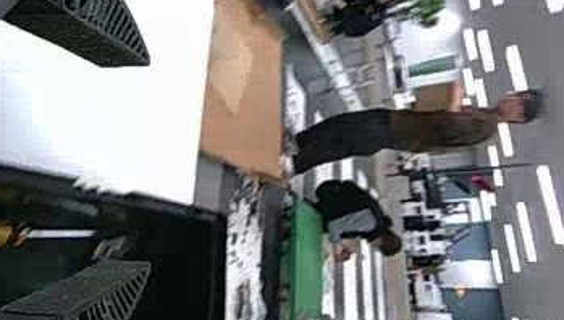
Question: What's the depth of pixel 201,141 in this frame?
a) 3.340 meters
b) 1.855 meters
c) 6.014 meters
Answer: b) 1.855 meters

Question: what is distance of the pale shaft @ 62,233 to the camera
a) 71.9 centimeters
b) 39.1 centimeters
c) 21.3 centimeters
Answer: b) 39.1 centimeters

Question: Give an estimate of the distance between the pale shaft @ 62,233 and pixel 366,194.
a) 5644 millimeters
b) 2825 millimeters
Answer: b) 2825 millimeters

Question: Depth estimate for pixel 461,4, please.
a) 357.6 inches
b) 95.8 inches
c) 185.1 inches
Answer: a) 357.6 inches

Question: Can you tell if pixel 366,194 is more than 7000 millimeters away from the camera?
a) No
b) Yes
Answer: a) No

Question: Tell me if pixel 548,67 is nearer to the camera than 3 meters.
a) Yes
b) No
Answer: b) No

